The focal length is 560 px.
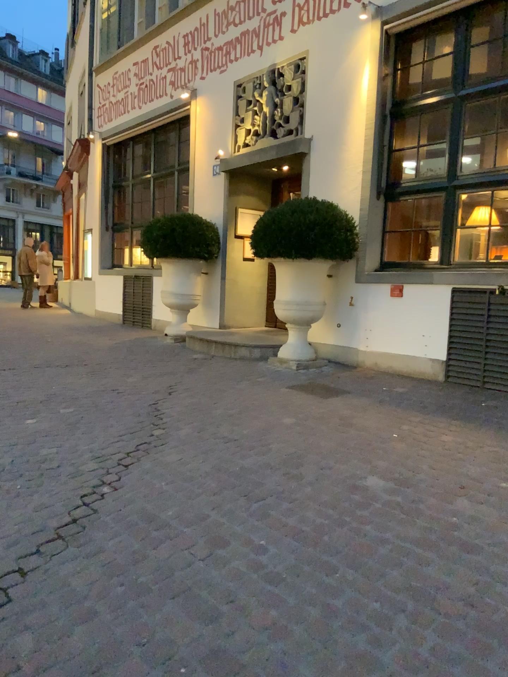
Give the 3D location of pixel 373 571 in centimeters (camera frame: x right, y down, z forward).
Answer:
(45, 91, 212)

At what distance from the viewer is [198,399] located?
4539 millimetres

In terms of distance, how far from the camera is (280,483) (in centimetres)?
292

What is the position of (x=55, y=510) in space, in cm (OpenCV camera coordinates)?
(-95, 86, 269)

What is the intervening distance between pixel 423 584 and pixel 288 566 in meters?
0.50

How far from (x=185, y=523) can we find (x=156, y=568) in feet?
1.16

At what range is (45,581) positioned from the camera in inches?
84.4

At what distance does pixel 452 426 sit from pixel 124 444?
2166 millimetres

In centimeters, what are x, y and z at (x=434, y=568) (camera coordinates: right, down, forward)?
(68, 90, 213)

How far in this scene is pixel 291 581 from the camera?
6.80 ft

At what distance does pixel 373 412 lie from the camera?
13.5 ft

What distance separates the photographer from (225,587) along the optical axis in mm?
2055

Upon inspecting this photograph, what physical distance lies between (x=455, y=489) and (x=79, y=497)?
1879 mm

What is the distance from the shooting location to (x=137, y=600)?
2008 mm

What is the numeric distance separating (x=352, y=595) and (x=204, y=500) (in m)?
0.98

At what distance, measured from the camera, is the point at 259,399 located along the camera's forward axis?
4.53 meters

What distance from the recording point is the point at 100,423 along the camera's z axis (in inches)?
157
